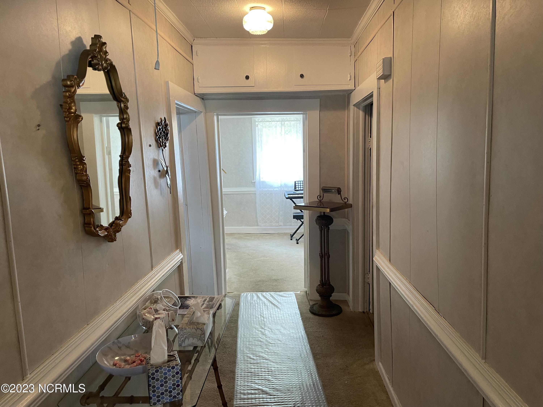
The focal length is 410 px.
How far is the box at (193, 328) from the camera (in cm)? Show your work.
Edges: (191, 307), (191, 346)
True span ~ 19.1 cm
Span in the image = 346 - 307 = 39 px
Depth = focal length * true span / span in the image = 410 * 19.1 / 39 = 200.8 cm
